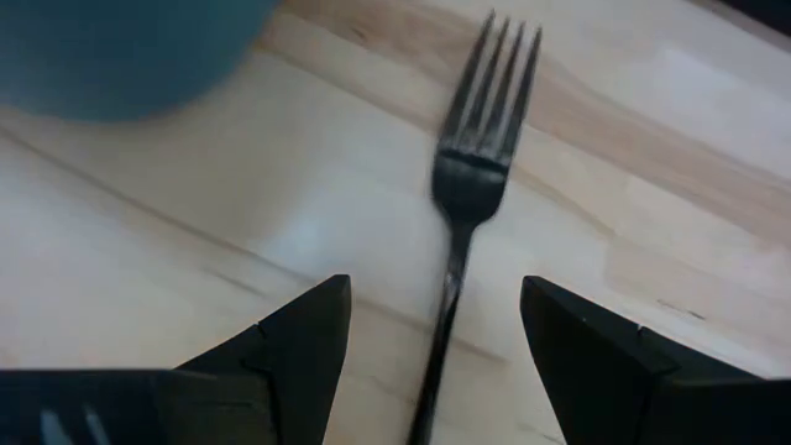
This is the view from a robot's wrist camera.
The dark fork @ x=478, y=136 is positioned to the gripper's right.
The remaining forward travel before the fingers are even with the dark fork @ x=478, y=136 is 5 cm.
